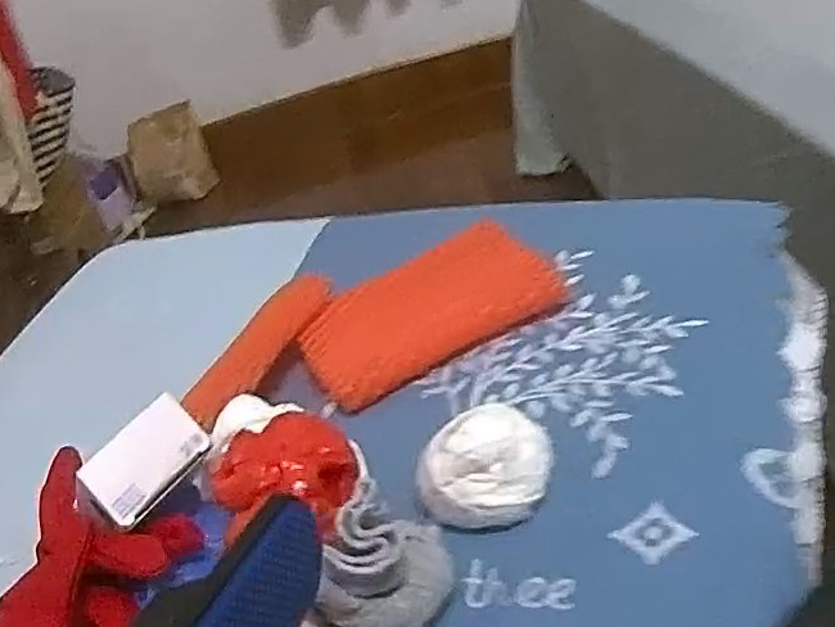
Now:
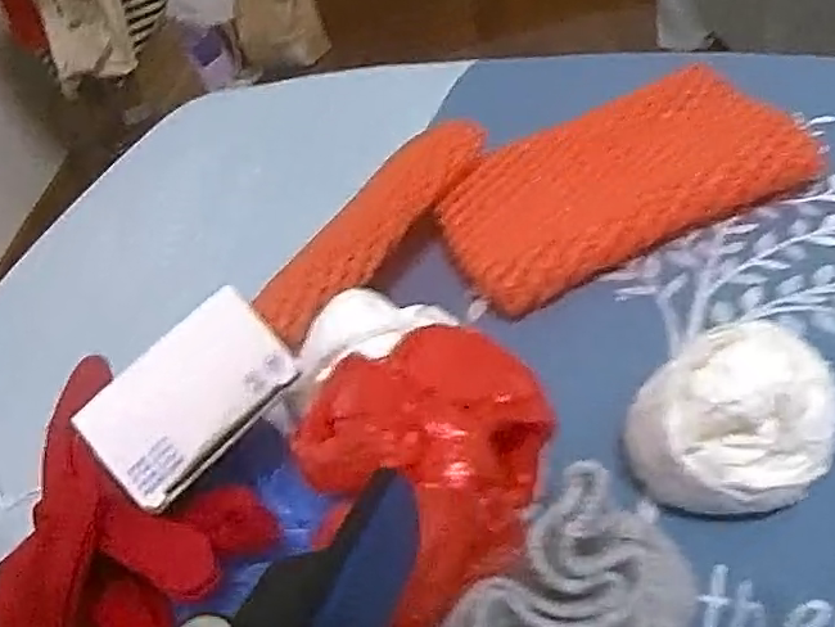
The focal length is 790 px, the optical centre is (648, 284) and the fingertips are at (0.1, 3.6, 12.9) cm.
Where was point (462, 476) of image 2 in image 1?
[301, 489]
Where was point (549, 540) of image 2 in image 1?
[345, 519]
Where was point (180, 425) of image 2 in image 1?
[142, 476]
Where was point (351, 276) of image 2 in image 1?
[242, 387]
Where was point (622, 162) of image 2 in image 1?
[428, 298]
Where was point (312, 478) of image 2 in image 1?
[222, 501]
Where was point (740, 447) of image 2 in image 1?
[478, 481]
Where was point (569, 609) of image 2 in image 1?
[359, 559]
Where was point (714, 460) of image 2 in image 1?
[463, 489]
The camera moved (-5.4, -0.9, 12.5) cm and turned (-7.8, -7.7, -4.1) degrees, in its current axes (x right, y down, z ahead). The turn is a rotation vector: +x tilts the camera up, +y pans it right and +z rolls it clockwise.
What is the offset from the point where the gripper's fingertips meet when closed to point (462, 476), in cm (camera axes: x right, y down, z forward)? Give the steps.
Match in image 1: (301, 489)
Lens distortion: too large to triangulate
Depth by eye ≈ 14.5 cm
Right of the camera ≈ -3.6 cm
Down from the camera ≈ 3.7 cm
From the fingertips = (right, down, depth) - fingertips = (-3.6, 3.7, 14.5) - (0.1, 3.6, 12.9) = (-3.7, 0.1, 1.6) cm
Would closing now pinch that exact spot? no
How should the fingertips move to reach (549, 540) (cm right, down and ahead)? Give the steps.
Match in image 1: (345, 519)
Lens distortion: too large to triangulate
Depth by eye ≈ 14.3 cm
Right of the camera ≈ -1.9 cm
Down from the camera ≈ 4.8 cm
From the fingertips = (right, down, depth) - fingertips = (-1.9, 4.8, 14.3) - (0.1, 3.6, 12.9) = (-2.0, 1.2, 1.4) cm
Would closing now pinch that exact spot? maybe
